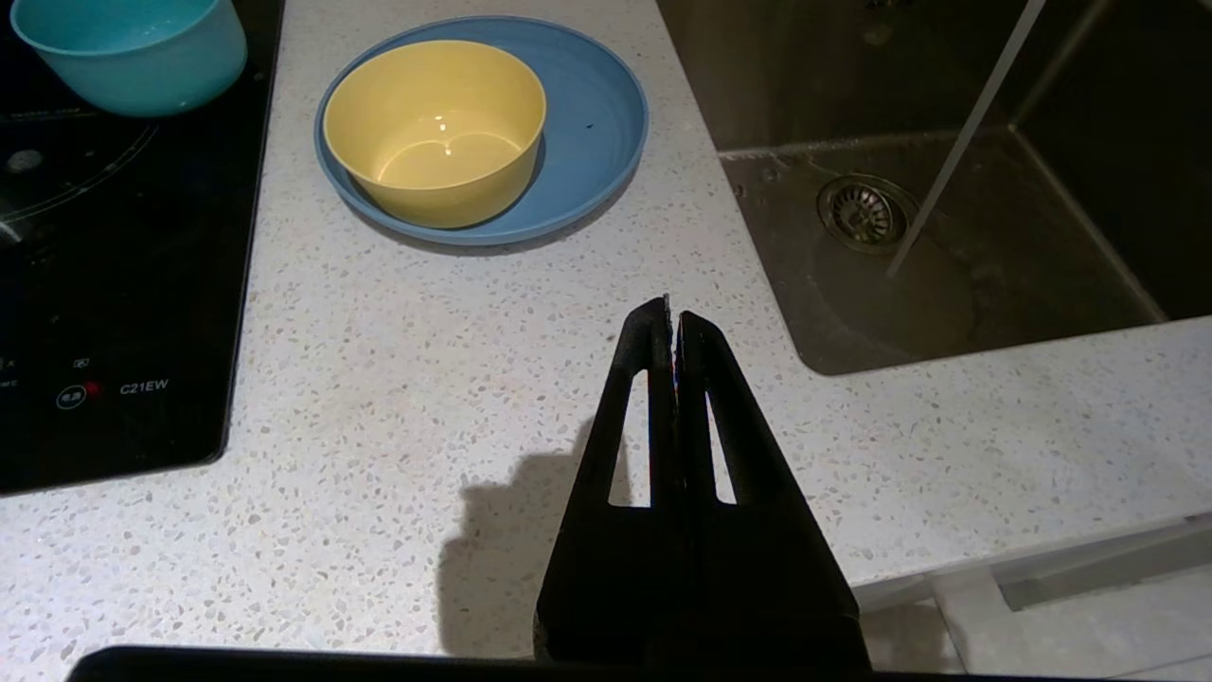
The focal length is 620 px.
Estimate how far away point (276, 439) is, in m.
0.283
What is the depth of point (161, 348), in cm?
30.1
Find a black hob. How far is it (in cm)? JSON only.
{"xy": [128, 190], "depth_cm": 35.1}
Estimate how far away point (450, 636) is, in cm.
24.5
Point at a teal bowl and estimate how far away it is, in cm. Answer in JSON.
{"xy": [149, 55], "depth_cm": 33.6}
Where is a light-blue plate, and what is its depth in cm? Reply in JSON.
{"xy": [595, 131], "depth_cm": 38.1}
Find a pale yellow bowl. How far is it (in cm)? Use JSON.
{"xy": [436, 112], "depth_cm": 37.3}
